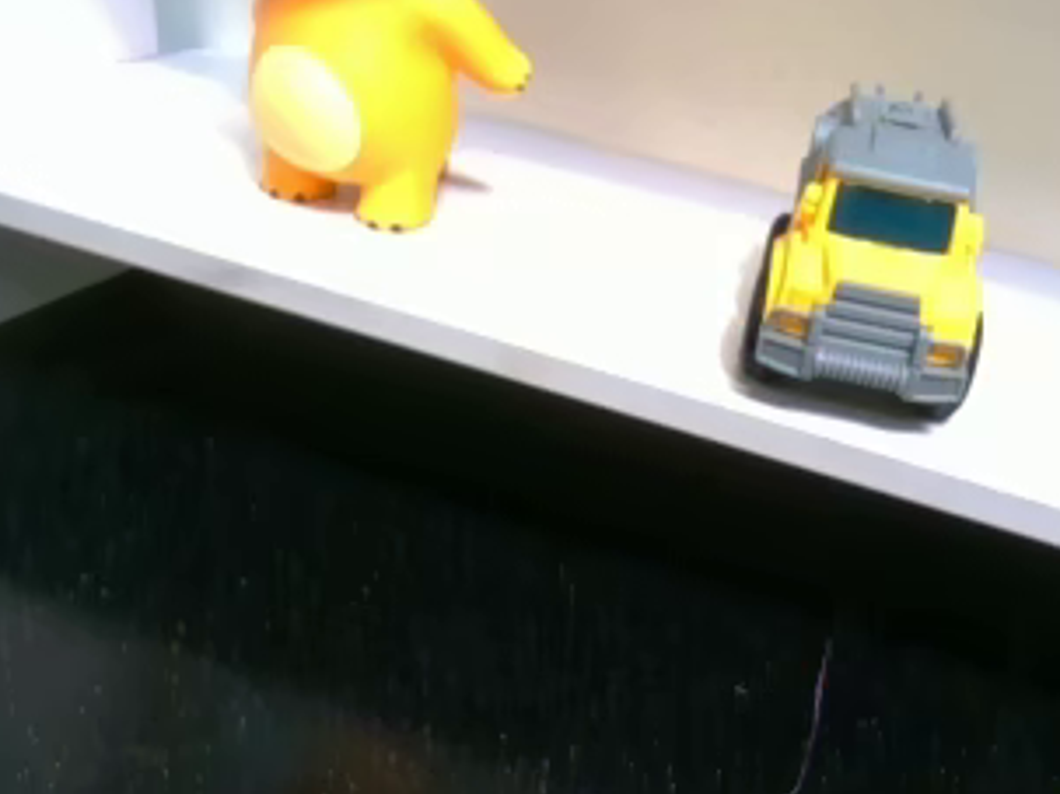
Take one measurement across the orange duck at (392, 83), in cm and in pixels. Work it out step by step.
Real size ≈ 8.7 cm
Opposite edges: (250, 83), (530, 83)
Size in the image = 530 - 250 = 280 px
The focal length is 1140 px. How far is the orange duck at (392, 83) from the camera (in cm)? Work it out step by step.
Depth = focal length · real size / size in the image = 1140 · 8.7 / 280 = 35.4 cm
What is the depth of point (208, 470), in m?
0.409
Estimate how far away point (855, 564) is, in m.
0.421
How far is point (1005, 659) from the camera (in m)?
0.388
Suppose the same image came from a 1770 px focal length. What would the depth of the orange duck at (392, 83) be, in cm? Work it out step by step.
Depth = focal length · real size / size in the image = 1770 · 8.7 / 280 = 55.0 cm
